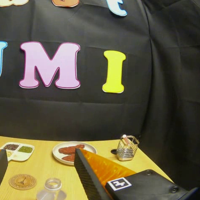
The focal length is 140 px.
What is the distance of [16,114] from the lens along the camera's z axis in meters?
0.64

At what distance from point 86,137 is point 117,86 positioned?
1.239 feet

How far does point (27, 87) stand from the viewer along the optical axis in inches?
25.09

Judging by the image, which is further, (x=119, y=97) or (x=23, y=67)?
(x=119, y=97)

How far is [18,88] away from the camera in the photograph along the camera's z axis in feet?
2.04

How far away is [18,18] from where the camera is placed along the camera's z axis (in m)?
0.56

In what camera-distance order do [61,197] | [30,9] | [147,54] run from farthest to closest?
[147,54] → [30,9] → [61,197]

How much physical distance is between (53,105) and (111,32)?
24.22 inches

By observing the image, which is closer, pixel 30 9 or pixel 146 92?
pixel 30 9

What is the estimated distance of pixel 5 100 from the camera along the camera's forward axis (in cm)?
60.4

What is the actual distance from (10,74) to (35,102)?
22.5 centimetres

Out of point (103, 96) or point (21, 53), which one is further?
point (103, 96)

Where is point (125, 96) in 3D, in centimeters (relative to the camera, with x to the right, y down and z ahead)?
(15.9, -2.4, 83.4)

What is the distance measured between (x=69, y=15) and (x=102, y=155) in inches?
34.43

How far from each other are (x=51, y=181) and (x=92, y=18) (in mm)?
905

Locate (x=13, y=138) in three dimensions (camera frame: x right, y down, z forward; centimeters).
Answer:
(-44.0, 24.6, 60.8)

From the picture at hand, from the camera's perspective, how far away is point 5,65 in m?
0.58

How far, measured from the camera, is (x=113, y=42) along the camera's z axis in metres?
0.78

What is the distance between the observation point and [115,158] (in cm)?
57.9

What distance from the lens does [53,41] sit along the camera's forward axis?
2.148ft

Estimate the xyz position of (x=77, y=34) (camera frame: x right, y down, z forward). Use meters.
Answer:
(-0.098, -0.424, 0.697)

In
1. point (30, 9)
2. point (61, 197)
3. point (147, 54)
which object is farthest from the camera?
point (147, 54)

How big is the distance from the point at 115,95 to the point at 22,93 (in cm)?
51.9
